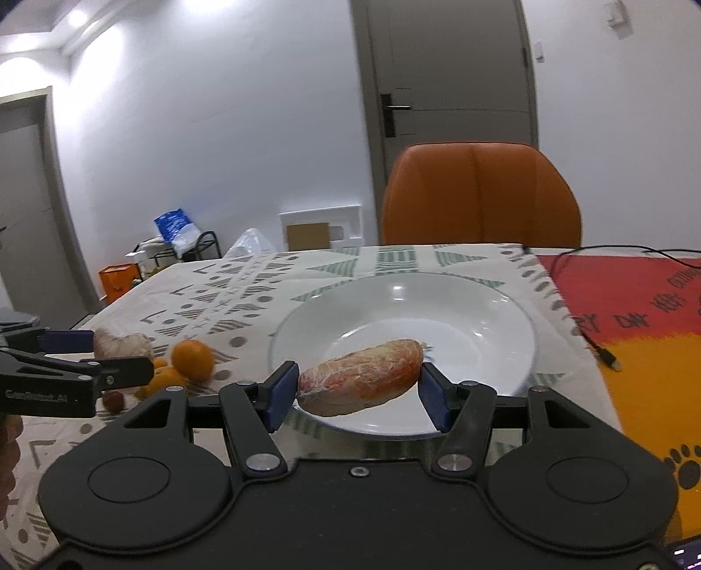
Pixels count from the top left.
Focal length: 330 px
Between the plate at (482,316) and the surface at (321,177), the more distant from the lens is the surface at (321,177).
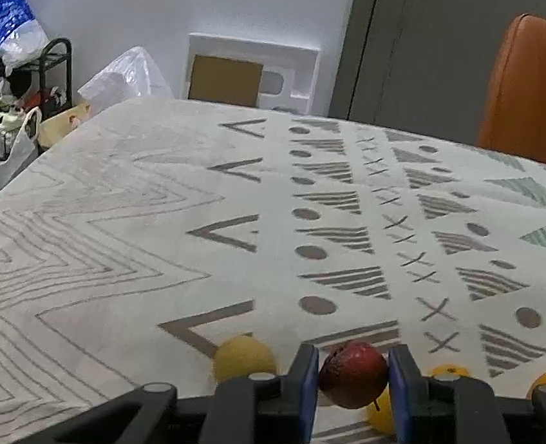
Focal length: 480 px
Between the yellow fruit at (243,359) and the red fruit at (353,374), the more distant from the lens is the yellow fruit.
